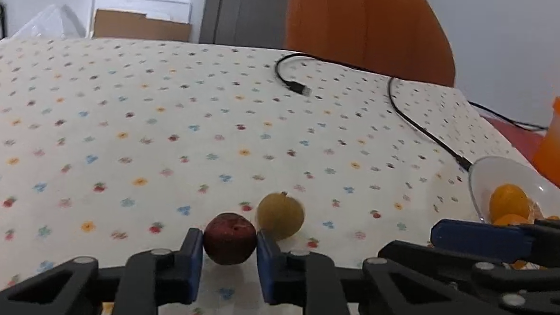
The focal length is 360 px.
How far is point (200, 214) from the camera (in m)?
0.202
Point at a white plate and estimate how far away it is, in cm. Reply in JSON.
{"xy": [490, 171], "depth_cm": 24.5}
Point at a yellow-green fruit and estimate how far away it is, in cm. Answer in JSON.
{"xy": [278, 212], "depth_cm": 18.9}
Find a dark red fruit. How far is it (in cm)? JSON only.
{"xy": [228, 236], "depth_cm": 15.0}
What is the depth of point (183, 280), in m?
0.097
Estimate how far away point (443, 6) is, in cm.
116.1
